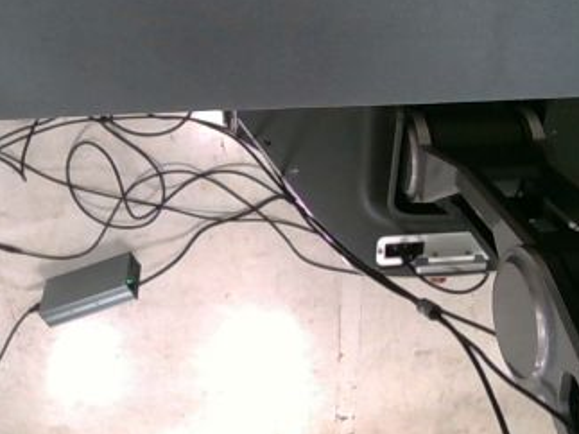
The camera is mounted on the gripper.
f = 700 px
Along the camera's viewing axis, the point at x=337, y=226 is 1.0 m out.
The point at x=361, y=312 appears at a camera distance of 1.6 m.
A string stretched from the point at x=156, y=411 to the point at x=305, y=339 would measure 0.5 m.
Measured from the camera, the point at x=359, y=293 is 1.6 m away.
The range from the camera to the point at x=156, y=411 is 1.8 m.
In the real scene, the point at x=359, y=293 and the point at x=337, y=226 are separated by 0.6 m, point to point.
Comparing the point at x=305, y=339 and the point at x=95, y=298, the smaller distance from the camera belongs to the point at x=95, y=298.
